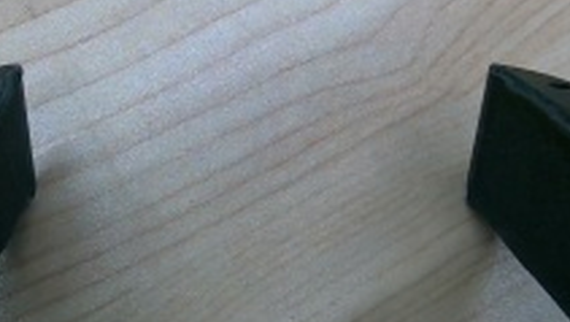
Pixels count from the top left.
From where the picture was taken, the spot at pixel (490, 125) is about 8.7 cm away.
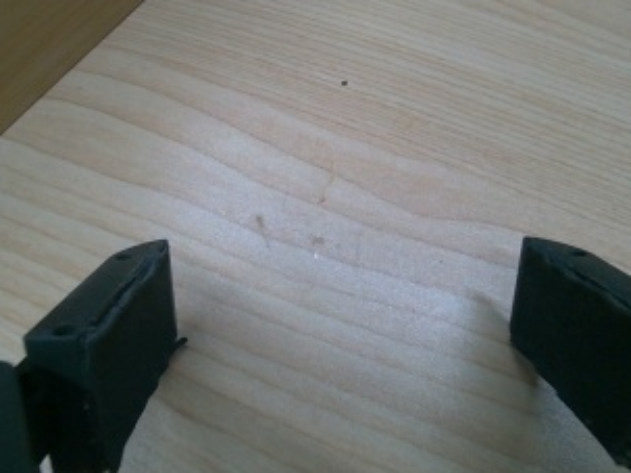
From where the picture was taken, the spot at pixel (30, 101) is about 13.3 cm away.
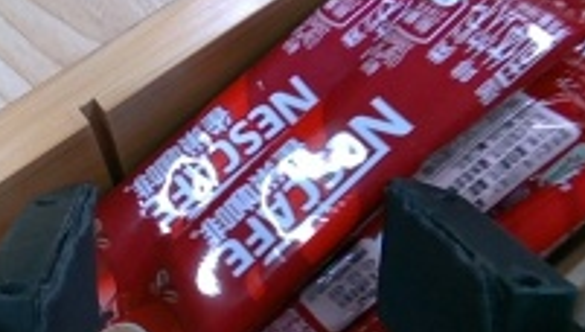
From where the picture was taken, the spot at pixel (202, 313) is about 10.5 cm away.
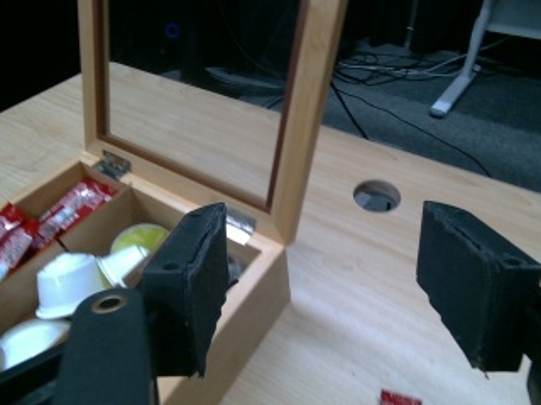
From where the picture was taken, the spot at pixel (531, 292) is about 6.5 cm away.
